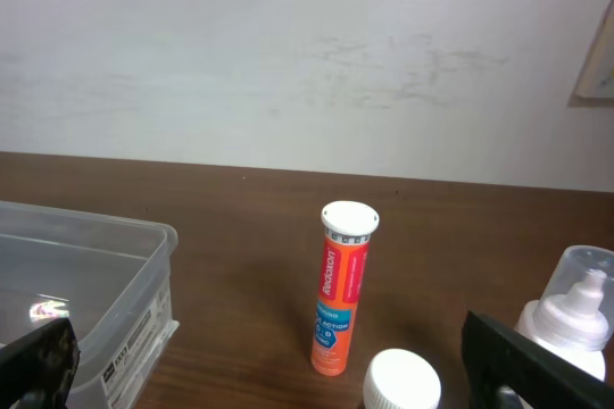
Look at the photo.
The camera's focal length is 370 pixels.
Q: Distance the end effector must still advance to draw level with the white cap seen at (x=400, y=380), in cm?
A: 3.6 cm.
Q: need to line the fingers up with the white cap seen at (x=400, y=380), which way, left or right?
A: Right.
Q: What's the lateral misalignment of the white bottle seen at (x=570, y=319) relative to the jaws, in cm?
A: Right by 15.6 cm.
Q: From the gripper's perspective, how far above or below its aim is the white cap seen at (x=400, y=380), in cm?
A: Down by 5.8 cm.
Q: Along the gripper's pointing direction, how far is the fingertip plane from the white bottle seen at (x=570, y=319), in cm?
A: 7.0 cm.
Q: What lateral offset do the fingertips have to make up to be aligned with the container seen at (x=350, y=219), in cm?
A: Right by 5.6 cm.
Q: Determine if the end effector, advanced 7 cm along its pointing direction, would still be short of the container seen at (x=350, y=219). Reply YES or NO.
A: YES.
